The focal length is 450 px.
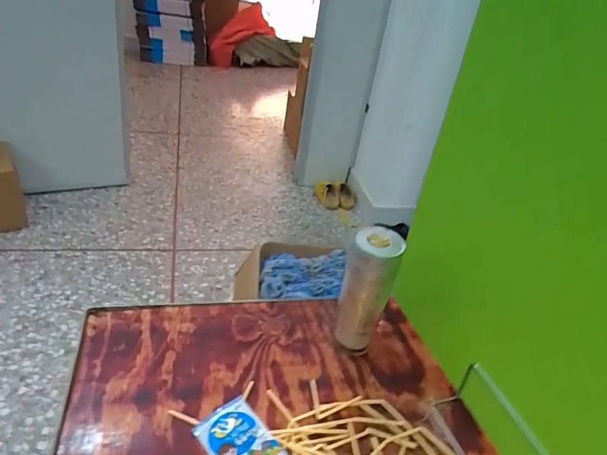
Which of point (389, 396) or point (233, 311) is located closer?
point (389, 396)

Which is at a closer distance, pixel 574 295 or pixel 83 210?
pixel 574 295

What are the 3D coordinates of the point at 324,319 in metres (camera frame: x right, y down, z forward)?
(0.033, 0.146, 0.719)

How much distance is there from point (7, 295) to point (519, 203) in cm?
159.2

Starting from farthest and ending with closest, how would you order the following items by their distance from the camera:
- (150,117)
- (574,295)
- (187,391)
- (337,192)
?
(150,117), (337,192), (574,295), (187,391)

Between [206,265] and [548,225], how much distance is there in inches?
50.14

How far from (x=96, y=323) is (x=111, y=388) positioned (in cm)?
12.5

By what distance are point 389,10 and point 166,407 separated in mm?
1526

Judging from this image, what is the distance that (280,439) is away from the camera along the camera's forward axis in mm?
528

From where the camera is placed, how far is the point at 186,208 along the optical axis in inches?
80.15

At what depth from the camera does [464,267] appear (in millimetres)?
775

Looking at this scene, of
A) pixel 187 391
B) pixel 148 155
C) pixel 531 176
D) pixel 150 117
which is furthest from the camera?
pixel 150 117

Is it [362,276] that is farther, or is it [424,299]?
[424,299]

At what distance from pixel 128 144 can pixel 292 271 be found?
1797 millimetres

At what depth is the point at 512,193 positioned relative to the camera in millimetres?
668

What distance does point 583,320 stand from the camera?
80.4 cm

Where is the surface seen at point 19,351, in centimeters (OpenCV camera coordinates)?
(-83.0, 36.2, 132.8)

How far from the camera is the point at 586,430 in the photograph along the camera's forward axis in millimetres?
840

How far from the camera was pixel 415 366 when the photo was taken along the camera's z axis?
0.660 metres

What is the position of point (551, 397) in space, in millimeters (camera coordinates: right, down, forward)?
(464, 318, 850)

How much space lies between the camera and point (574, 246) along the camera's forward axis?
0.746 metres

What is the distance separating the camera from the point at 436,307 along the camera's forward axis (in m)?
0.826

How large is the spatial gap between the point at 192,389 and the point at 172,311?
148mm
